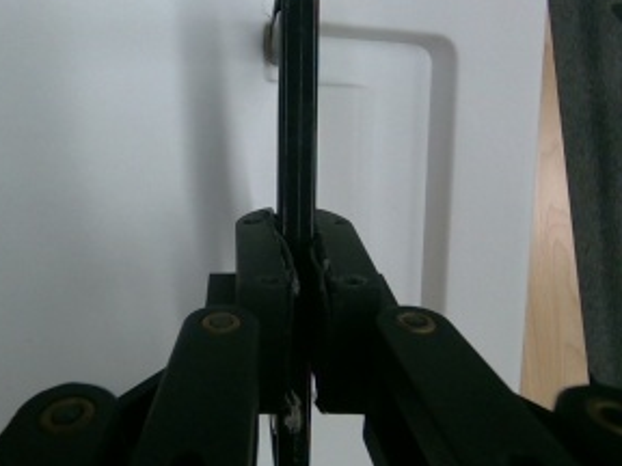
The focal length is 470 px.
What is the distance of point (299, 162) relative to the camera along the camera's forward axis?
92 millimetres

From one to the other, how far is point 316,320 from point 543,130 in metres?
0.383

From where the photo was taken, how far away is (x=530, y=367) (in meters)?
0.423

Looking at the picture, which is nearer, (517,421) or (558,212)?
(517,421)

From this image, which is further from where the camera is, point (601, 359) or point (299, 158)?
point (601, 359)

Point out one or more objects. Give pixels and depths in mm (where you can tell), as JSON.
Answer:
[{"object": "lid", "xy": [98, 182]}, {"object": "handle", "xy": [296, 96], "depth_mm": 89}]

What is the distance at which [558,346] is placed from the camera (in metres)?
0.433

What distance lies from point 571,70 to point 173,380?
1.413 meters

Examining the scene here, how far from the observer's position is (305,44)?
0.288ft

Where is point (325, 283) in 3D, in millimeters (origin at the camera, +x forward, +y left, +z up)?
(84, -2, -9)

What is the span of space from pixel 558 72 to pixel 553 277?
0.992 metres

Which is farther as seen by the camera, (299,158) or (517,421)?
(299,158)

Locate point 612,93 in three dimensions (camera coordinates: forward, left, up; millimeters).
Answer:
(1294, -763, 358)

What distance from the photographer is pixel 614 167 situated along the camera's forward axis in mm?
1319

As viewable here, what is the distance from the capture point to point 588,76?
1.260 meters

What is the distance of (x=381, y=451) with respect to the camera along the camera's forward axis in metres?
0.075

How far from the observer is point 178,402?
0.056 metres

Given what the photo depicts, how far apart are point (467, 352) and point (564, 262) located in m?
0.405
